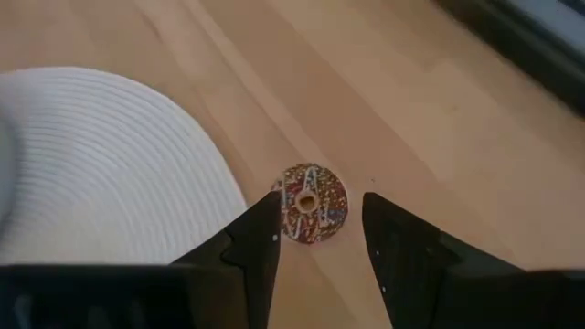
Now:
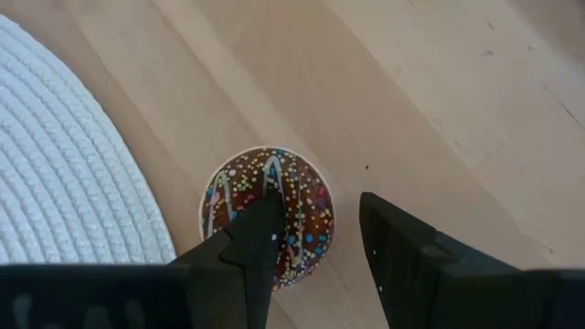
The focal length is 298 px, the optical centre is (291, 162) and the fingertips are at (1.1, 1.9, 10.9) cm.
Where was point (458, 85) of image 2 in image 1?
[435, 130]
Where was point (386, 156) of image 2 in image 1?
[384, 172]
